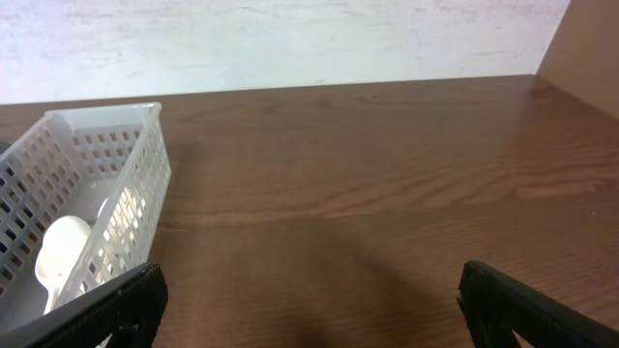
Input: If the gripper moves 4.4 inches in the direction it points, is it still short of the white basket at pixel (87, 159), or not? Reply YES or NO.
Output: YES
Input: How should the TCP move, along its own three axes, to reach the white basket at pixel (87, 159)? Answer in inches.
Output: Shift 10 inches to the left, 3 inches down and 11 inches forward.
